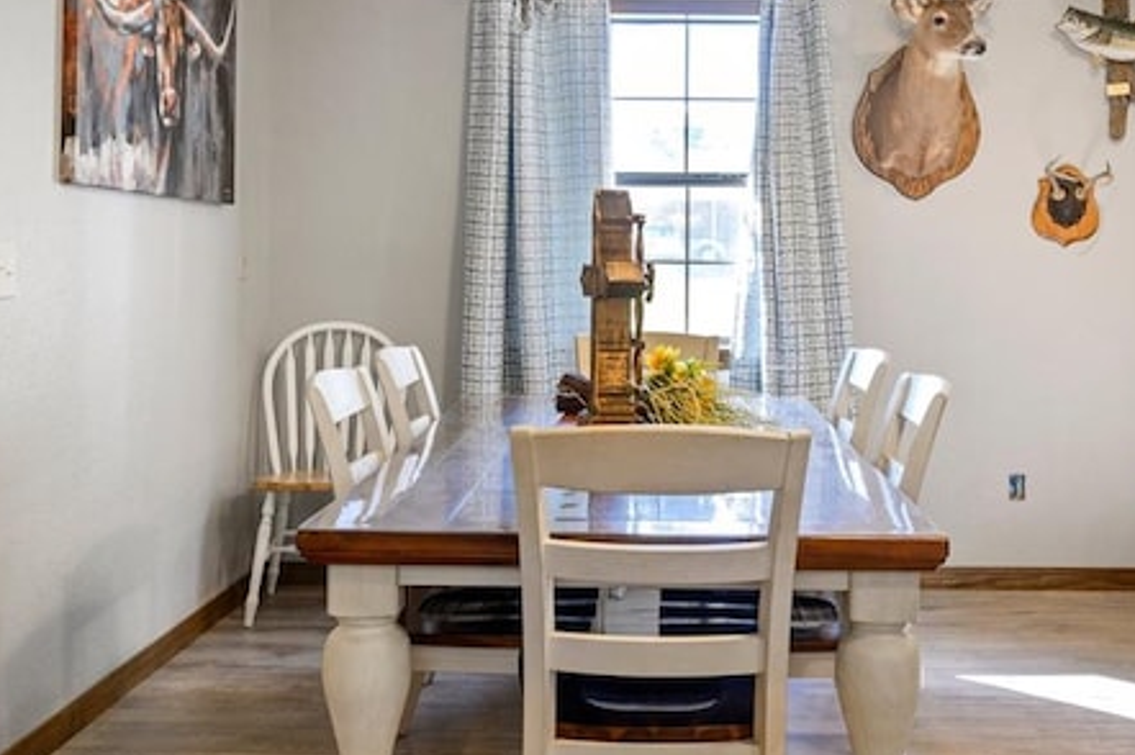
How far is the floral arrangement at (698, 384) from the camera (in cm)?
266.8
